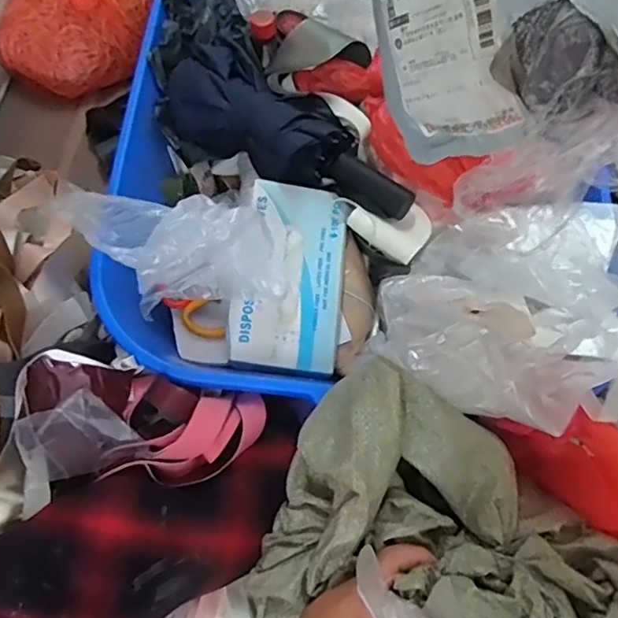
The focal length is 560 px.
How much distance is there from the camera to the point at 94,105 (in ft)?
2.718

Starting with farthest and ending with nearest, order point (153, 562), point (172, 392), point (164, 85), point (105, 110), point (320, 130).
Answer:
point (105, 110)
point (164, 85)
point (320, 130)
point (172, 392)
point (153, 562)

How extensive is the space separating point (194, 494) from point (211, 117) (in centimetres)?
40.6

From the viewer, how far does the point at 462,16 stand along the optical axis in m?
0.304

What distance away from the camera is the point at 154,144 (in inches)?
25.41

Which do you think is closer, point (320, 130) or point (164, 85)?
point (320, 130)

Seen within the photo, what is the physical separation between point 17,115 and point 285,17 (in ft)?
1.445

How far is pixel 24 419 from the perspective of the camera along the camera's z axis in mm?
428

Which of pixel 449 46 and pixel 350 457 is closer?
pixel 449 46

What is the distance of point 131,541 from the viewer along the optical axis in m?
0.407

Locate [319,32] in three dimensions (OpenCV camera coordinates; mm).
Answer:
(13, -345, 701)

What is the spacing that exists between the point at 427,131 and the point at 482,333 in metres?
0.156

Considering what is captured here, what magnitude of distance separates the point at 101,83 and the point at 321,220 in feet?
1.547

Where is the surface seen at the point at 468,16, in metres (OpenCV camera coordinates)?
(0.086, -0.158, 0.302)

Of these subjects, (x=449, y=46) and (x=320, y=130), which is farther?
(x=320, y=130)

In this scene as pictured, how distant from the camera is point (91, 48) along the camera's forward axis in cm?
81.3

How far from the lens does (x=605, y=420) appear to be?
0.463 m

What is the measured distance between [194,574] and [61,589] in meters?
0.094

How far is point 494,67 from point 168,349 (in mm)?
374

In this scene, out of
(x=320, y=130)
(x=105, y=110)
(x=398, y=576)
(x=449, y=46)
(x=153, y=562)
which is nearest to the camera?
(x=449, y=46)

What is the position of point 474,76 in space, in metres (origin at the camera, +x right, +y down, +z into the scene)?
(0.093, -0.131, 0.316)

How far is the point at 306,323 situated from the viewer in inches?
22.12

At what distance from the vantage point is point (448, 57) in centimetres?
32.1
